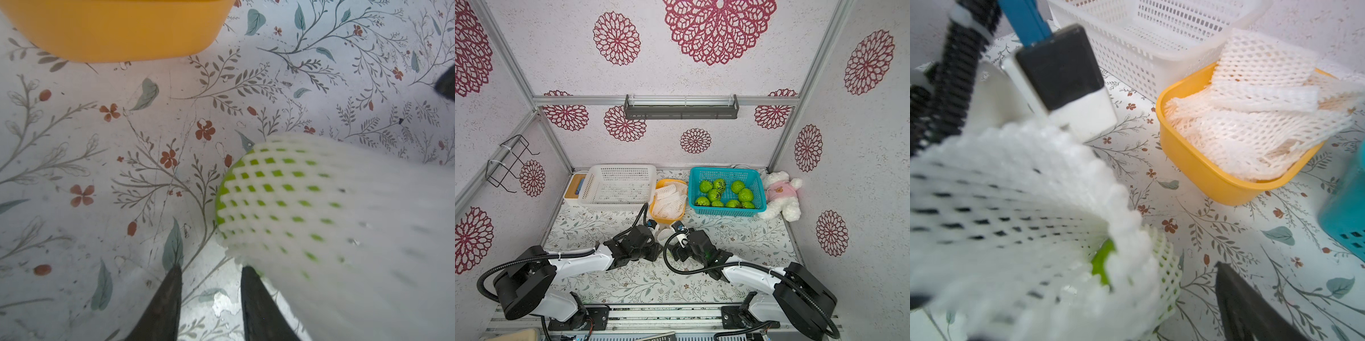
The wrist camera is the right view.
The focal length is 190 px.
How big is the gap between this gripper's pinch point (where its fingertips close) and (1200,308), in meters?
0.124

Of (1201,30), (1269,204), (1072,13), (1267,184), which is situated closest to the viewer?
(1267,184)

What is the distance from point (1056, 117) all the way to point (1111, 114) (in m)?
0.026

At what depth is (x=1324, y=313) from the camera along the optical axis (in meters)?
0.177

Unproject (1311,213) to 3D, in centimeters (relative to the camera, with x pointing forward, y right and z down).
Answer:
(22.6, 20.8, 4.8)

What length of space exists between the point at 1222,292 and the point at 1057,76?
11.6 cm

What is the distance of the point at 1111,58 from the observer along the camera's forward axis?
1.054 ft

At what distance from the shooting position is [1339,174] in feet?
0.834

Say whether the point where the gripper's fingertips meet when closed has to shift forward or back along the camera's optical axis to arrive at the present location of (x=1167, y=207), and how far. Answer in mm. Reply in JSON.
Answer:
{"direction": "forward", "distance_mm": 136}

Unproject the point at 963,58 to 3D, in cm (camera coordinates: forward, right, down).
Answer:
(6.6, -6.1, -3.7)

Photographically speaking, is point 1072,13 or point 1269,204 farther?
point 1072,13

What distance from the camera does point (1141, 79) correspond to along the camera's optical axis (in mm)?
299

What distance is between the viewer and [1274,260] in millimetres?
201

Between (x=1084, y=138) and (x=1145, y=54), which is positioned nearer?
(x=1084, y=138)

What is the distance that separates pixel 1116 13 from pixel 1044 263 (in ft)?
1.831

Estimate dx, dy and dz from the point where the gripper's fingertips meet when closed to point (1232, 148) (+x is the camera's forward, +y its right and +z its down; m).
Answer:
(0.096, 0.096, -0.070)

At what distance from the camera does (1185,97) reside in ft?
0.825

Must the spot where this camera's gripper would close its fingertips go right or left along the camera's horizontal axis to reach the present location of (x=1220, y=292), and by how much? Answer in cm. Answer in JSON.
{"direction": "right", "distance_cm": 3.8}

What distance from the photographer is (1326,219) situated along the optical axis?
8.10 inches

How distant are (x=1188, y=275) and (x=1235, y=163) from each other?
0.374 ft

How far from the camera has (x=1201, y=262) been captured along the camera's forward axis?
0.200 metres

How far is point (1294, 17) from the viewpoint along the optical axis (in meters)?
0.390

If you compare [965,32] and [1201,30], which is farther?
[1201,30]

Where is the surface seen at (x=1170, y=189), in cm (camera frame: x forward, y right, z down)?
(24.5, 4.2, 2.2)

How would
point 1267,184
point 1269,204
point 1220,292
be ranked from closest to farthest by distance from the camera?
point 1220,292 < point 1267,184 < point 1269,204

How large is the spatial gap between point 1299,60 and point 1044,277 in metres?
0.302
